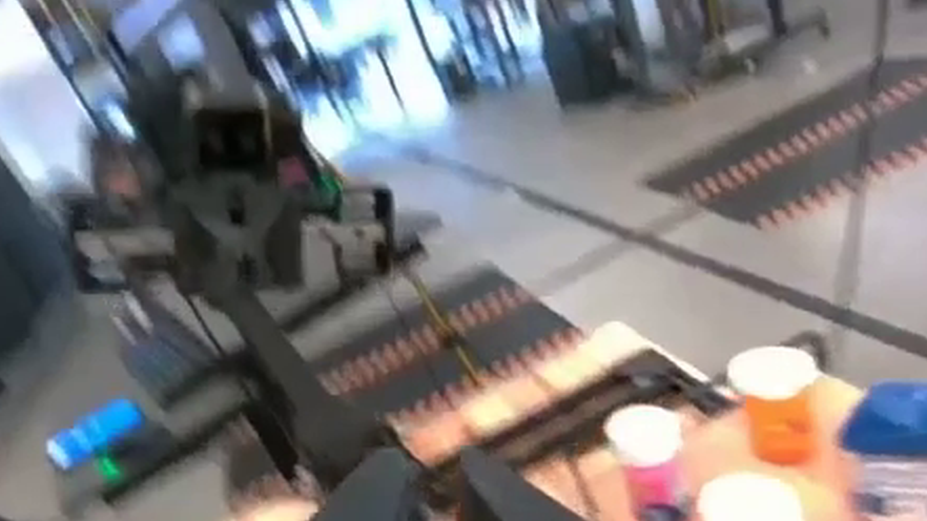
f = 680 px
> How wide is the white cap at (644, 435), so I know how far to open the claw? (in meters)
0.044 m.
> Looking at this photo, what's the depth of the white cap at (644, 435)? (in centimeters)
41.5 cm.
